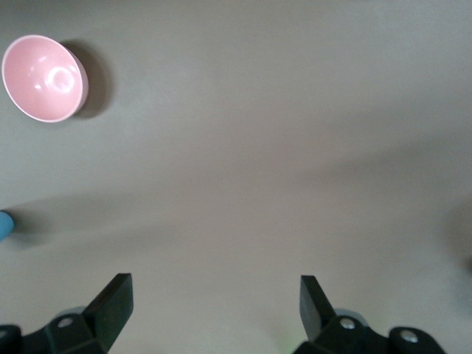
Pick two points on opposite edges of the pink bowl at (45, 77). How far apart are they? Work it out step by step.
Physical size ≈ 12.8 cm
Opposite edges: (16, 104), (69, 51)
Size in pixels = √((69 - 16)² + (104 - 51)²) = 75 px
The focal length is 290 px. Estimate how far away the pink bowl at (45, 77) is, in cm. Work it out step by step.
Depth = focal length · physical size / size in pixels = 290 · 12.8 / 75 = 49.5 cm
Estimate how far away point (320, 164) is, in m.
0.533
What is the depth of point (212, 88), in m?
0.506
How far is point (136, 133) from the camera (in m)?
0.539
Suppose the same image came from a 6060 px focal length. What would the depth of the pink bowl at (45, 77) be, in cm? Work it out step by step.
Depth = focal length · physical size / size in pixels = 6060 · 12.8 / 75 = 1034.2 cm
